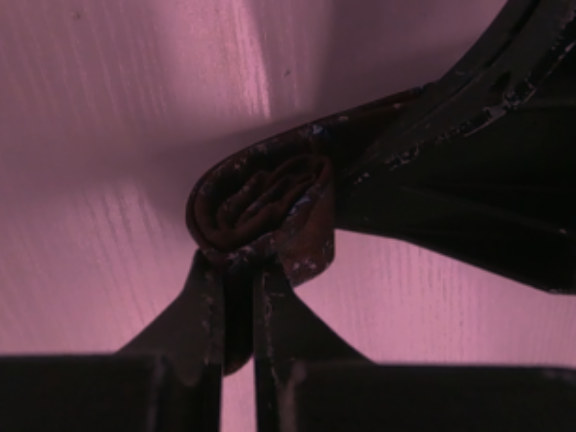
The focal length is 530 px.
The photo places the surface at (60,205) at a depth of 0.159 m.
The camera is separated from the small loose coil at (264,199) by 0.145 m.
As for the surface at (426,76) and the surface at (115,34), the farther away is the surface at (426,76).
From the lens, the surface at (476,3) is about 0.194 m away.
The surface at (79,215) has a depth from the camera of 0.163 m.
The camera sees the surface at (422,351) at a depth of 0.270 m.
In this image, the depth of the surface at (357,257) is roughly 0.224 m.
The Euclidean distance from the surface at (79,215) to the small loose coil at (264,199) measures 0.062 m.
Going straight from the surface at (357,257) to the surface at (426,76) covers 0.077 m.
